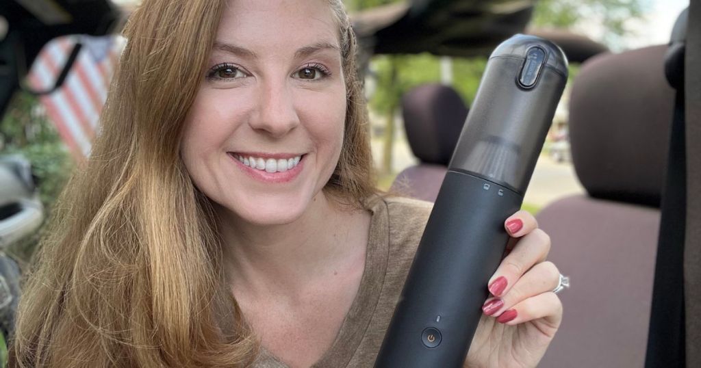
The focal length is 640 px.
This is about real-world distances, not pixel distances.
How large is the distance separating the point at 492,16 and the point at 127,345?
11.5 feet

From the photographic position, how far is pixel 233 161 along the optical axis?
847 mm

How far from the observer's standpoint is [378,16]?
13.3 feet

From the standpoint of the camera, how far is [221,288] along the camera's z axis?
104 centimetres

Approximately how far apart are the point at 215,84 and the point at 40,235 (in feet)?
2.41

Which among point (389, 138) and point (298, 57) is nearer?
point (298, 57)

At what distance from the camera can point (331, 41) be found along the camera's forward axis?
0.88 m

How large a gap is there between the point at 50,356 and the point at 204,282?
0.27 meters

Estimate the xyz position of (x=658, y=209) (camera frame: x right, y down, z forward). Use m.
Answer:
(0.71, 0.06, 1.46)

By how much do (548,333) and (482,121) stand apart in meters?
0.34

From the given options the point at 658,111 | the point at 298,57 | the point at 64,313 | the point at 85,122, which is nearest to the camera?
the point at 298,57

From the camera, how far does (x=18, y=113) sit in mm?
2992

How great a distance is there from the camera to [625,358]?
136 cm

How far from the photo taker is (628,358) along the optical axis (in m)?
1.35

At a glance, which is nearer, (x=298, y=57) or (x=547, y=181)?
(x=298, y=57)

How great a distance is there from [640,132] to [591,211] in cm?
25

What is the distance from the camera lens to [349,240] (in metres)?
1.12

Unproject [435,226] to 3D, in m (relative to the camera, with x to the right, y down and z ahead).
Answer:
(0.09, 0.04, 0.66)

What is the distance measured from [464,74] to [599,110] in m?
7.06

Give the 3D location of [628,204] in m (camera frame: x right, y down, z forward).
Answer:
(0.68, 0.05, 1.56)

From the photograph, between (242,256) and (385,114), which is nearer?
(242,256)

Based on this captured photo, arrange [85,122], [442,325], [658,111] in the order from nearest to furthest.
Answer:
[442,325] < [658,111] < [85,122]

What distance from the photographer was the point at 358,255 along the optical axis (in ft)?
3.64
